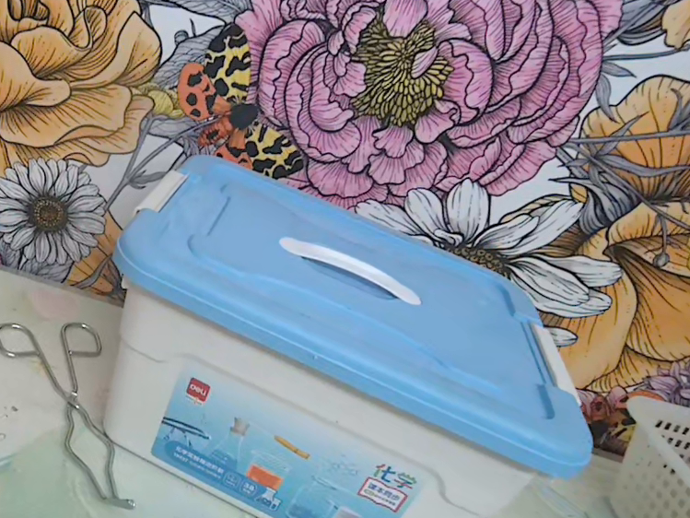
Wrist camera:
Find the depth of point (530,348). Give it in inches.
20.8

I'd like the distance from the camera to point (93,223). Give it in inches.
24.7

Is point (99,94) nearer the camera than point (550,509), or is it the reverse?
point (99,94)

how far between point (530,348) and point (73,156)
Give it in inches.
17.3

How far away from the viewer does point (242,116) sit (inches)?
24.4

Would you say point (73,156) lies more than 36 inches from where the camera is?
no

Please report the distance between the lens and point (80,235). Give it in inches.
24.8

